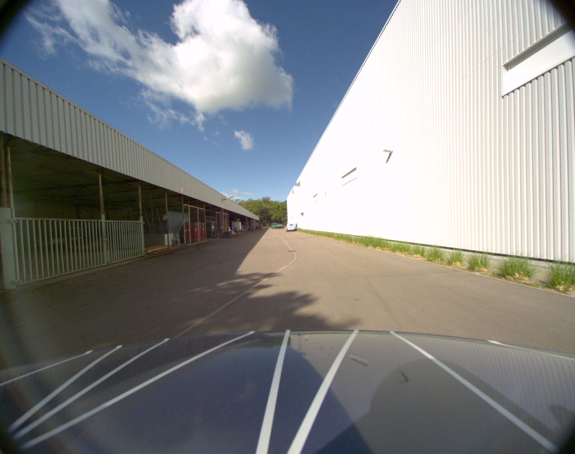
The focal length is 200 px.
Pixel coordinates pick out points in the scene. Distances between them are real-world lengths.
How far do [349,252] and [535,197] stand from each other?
6852mm

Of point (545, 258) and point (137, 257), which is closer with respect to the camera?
point (545, 258)

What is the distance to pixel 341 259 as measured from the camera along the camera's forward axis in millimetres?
9307

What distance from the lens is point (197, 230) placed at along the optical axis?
1835cm

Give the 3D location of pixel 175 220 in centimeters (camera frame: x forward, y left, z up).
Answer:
(1769, 993, 75)

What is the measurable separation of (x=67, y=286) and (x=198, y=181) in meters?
13.3

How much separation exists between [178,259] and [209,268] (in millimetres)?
3519

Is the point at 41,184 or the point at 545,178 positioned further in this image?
the point at 41,184

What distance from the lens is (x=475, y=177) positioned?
784 centimetres

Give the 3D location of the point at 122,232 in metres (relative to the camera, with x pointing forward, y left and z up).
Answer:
(8.94, 7.38, -0.16)

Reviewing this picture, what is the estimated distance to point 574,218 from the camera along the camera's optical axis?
5.35 m

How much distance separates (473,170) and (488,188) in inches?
38.2

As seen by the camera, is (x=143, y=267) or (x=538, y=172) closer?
(x=538, y=172)

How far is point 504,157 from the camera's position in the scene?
22.5 ft

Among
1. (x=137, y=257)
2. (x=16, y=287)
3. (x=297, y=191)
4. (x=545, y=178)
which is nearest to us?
(x=16, y=287)

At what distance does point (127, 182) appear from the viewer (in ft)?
48.5

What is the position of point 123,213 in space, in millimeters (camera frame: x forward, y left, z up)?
(28208, 23051, 2176)

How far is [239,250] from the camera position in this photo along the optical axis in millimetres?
13645

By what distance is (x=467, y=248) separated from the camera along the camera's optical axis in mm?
8334

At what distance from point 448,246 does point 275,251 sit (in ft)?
29.8

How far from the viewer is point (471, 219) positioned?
26.5 feet

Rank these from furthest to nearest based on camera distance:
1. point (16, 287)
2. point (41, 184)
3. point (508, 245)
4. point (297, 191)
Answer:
1. point (297, 191)
2. point (41, 184)
3. point (508, 245)
4. point (16, 287)

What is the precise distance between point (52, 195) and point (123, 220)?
12.5 m
